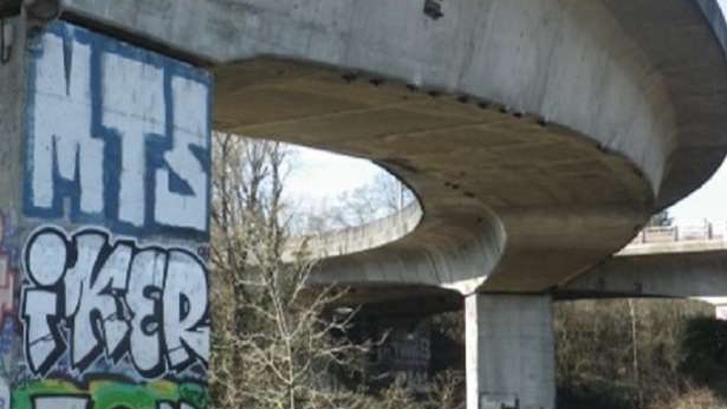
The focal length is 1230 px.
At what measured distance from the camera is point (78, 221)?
955 cm

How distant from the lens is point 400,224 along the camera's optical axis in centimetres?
3247

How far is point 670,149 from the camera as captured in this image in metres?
22.2

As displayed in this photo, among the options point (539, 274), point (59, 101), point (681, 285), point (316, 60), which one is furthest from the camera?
point (681, 285)

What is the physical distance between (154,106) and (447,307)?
42384mm

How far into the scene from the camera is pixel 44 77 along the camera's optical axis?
943cm

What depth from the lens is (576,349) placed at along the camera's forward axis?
56.9 metres

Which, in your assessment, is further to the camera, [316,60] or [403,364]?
[403,364]

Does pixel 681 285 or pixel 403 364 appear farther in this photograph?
pixel 403 364

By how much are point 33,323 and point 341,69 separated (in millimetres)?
4410

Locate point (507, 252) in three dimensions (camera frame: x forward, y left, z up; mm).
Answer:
(29079, -3378, -1128)

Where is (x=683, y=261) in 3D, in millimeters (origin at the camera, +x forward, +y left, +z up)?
(38695, -9945, -1792)

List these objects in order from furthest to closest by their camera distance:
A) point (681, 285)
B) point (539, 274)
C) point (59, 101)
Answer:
point (681, 285) > point (539, 274) > point (59, 101)

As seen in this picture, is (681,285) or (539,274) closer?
(539,274)

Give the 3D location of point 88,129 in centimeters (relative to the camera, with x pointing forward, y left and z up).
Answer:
(973, 218, 59)

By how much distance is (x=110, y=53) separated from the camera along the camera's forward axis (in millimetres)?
10013

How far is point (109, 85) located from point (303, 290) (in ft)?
59.5

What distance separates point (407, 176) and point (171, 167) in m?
11.3

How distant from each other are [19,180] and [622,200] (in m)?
15.7

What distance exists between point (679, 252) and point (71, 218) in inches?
1206

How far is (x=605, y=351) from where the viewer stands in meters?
57.3

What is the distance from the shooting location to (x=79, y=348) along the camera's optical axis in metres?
9.45

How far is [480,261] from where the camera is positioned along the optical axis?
32.8 meters
